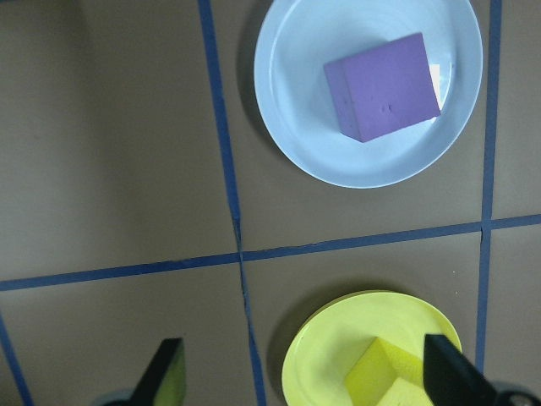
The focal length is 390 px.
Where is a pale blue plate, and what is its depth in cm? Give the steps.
Position in the image: (296, 101)
Edges: (256, 93), (478, 93)
Size in pixels = 478 − 256 = 222 px
Physical size ≈ 19.1 cm
Depth = focal length × physical size / size in pixels = 390 × 19.1 / 222 = 33.6 cm
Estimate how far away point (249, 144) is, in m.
0.348
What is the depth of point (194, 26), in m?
0.320
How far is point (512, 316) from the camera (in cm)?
41.8
